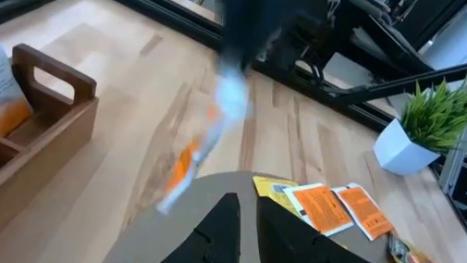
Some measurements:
In image terms, is the wooden tray at (14,162) left of the end effector? (yes/no)
Yes.

Still short of the wooden tray at (14,162) after the jaws advance 3 centimetres straight ahead? (yes/no)
Yes.

